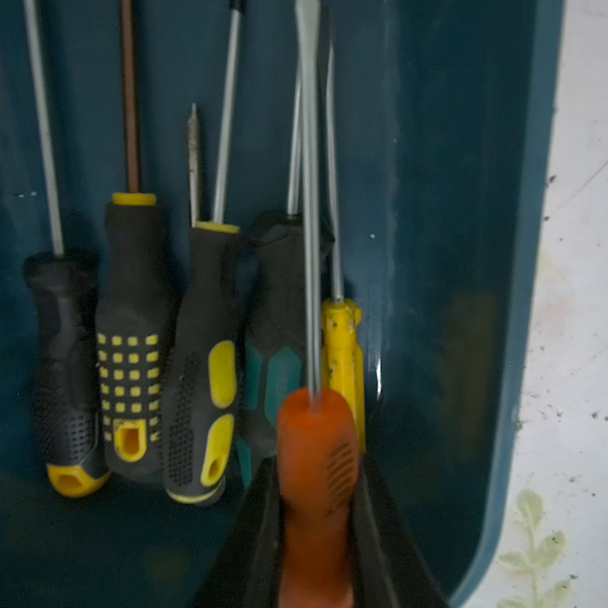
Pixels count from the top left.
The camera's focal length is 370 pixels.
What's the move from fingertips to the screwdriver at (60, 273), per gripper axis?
Left by 84 mm, up by 31 mm, forward by 47 mm.
